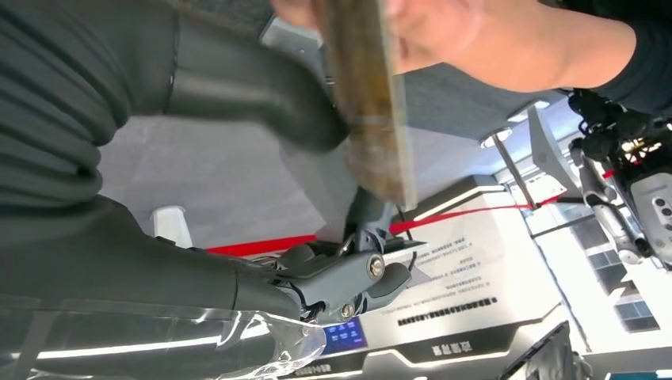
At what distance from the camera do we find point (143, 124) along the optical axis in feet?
5.041

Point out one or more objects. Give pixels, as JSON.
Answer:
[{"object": "ID card", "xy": [368, 102]}]

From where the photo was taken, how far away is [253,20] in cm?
118.0

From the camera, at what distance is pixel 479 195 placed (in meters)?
3.380
